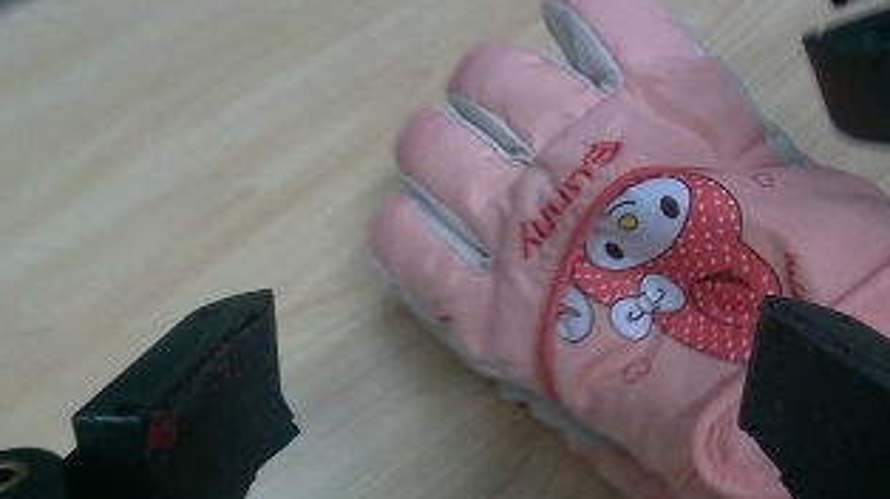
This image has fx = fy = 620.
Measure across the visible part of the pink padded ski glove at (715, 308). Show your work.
Physical size ≈ 10.0 cm
Edges: (578, 452), (844, 173)
Size in the image = sqrt((844 - 578)^2 + (452 - 173)^2) = 385 px
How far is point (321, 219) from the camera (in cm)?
24.3
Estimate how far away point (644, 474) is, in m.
0.173
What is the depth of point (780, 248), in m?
0.117
